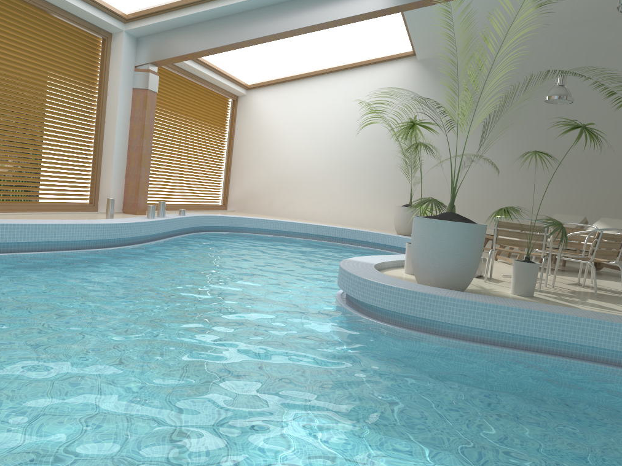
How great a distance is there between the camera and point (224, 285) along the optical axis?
17.7 feet

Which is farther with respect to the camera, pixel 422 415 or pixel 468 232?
pixel 468 232

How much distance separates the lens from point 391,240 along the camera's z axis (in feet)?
35.2

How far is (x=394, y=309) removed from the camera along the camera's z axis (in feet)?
14.5

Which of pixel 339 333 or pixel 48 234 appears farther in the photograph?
pixel 48 234

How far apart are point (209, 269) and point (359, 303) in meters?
2.09

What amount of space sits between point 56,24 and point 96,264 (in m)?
4.62

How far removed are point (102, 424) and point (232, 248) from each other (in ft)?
20.7

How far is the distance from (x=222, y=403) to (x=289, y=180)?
1168cm

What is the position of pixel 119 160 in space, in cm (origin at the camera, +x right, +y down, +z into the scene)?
(-330, -125, 941)

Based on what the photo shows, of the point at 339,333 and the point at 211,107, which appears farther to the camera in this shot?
the point at 211,107

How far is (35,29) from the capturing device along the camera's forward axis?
7.89 metres

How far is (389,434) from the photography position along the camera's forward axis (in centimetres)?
240

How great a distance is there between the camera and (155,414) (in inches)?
92.2

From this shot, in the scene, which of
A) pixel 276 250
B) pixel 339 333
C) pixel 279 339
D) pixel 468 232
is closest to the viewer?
pixel 279 339

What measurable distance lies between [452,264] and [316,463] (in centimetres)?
293

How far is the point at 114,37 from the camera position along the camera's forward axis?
913 cm

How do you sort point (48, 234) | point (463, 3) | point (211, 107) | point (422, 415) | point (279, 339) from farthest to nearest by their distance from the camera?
point (211, 107) → point (463, 3) → point (48, 234) → point (279, 339) → point (422, 415)

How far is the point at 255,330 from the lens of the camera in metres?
3.88

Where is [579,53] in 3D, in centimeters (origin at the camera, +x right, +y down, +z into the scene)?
(597, -398, 1209)

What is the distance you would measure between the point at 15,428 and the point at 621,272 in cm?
599

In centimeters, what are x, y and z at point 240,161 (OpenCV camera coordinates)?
(-187, -189, 1436)

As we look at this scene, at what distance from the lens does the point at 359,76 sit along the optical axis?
13414 millimetres
